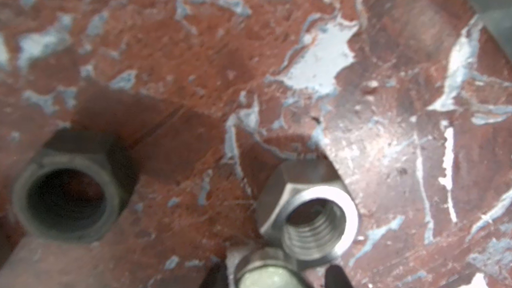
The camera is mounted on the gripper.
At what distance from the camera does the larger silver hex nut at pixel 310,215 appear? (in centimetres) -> 9.3
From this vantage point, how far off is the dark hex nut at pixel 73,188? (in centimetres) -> 8.0
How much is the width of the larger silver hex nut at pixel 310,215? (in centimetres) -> 2.6
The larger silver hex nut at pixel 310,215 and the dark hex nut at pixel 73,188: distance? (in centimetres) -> 6.0
